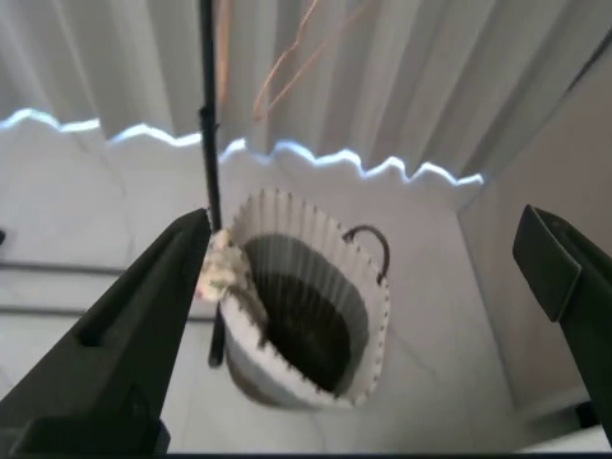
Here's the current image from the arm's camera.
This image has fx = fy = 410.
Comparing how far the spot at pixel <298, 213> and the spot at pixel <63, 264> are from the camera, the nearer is the spot at pixel <298, 213>.
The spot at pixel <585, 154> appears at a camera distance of 3.7 ft.
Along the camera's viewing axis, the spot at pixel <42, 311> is 4.0 ft out.
